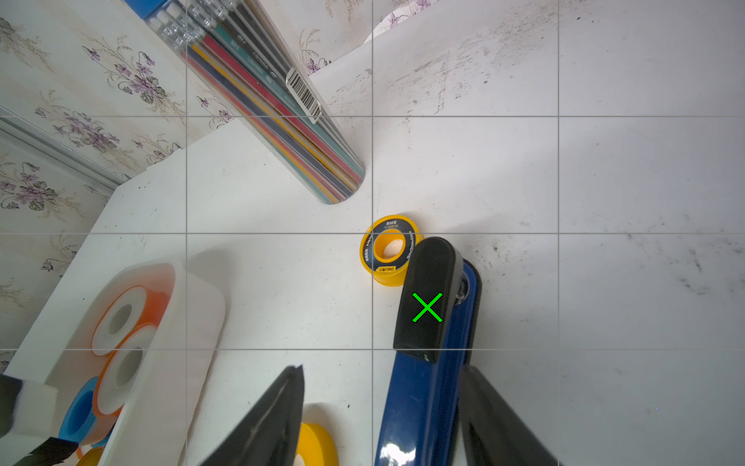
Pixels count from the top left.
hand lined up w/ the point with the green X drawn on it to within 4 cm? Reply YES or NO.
YES
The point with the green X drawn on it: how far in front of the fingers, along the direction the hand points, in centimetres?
Roughly 4.6 cm
